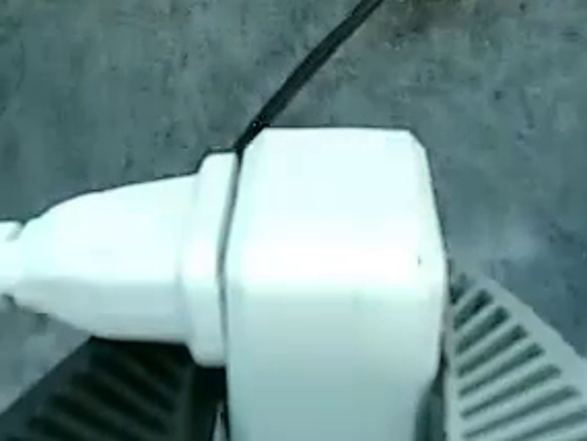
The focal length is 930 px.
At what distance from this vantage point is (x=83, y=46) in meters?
0.235

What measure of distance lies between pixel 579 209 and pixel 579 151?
0.045 ft

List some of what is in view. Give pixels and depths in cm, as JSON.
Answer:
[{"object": "white boxy plug", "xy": [320, 254], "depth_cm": 9.7}]

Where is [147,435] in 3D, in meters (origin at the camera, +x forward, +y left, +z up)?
(0.099, 0.015, -0.022)

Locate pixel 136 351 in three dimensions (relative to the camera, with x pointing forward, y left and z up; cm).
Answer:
(10.9, 1.8, -1.5)

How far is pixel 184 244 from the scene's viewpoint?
103 millimetres

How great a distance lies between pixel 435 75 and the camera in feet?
0.733

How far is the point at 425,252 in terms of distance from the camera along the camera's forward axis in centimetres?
9.8

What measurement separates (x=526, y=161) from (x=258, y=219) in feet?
0.435

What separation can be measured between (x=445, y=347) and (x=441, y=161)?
4.65 inches

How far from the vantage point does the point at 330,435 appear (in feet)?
0.362

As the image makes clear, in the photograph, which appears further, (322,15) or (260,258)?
(322,15)

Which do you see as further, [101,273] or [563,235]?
[563,235]

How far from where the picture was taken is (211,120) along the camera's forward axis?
0.229 m

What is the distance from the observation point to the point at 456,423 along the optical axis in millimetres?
96

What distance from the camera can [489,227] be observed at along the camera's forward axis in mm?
219

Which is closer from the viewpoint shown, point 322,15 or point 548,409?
point 548,409

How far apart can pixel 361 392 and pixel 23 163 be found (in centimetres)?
15.2
